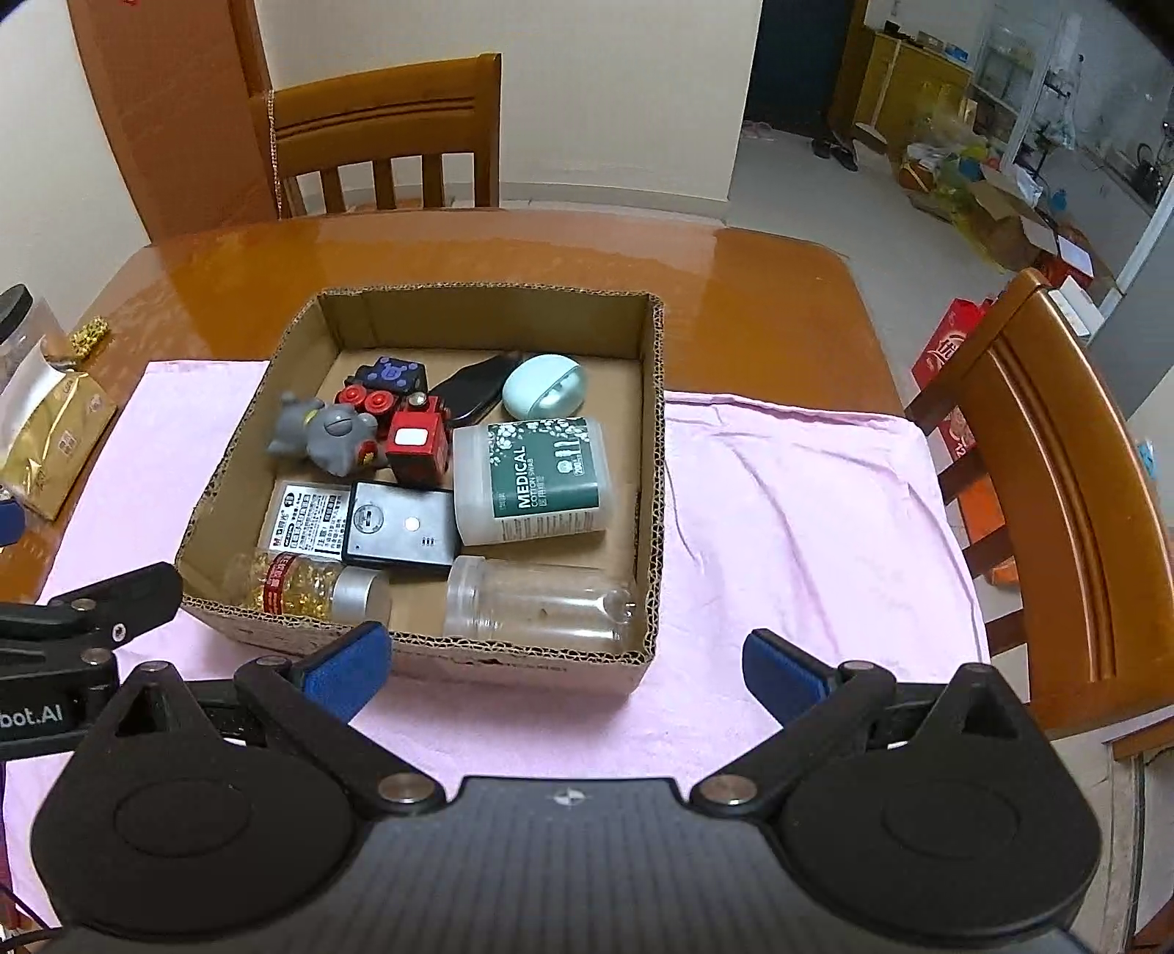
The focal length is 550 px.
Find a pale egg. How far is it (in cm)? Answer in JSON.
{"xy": [544, 386], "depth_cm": 35.1}
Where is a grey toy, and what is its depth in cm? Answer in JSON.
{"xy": [331, 434], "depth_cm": 29.8}
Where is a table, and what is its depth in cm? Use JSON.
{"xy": [514, 250], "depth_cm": 49.7}
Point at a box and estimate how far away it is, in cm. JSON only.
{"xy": [654, 470], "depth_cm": 27.8}
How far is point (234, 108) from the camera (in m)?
1.31
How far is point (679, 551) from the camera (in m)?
0.33
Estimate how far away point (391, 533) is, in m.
0.30
